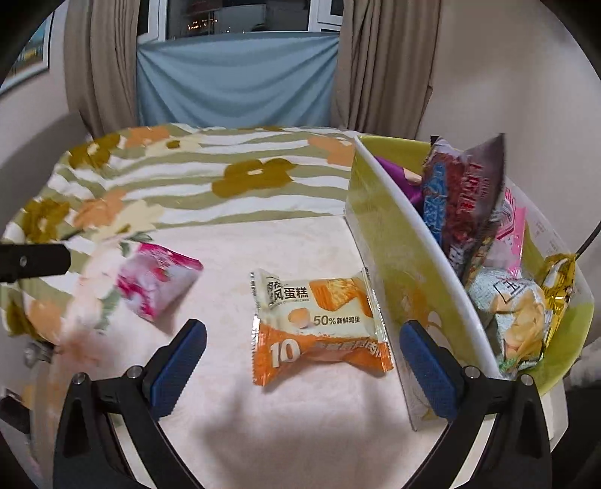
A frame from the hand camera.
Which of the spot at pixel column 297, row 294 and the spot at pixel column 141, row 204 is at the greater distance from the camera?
The spot at pixel column 141, row 204.
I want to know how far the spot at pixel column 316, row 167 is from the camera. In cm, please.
77.4 centimetres.
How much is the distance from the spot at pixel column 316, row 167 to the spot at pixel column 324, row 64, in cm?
86.5 centimetres.
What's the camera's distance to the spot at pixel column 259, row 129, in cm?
99.5 centimetres.
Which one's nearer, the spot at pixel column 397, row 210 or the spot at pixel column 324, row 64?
The spot at pixel column 397, row 210.
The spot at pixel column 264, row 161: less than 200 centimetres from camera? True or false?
True.
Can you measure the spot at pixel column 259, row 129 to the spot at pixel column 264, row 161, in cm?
37.7 centimetres.
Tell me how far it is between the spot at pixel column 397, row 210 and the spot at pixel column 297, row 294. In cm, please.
10.5 centimetres.
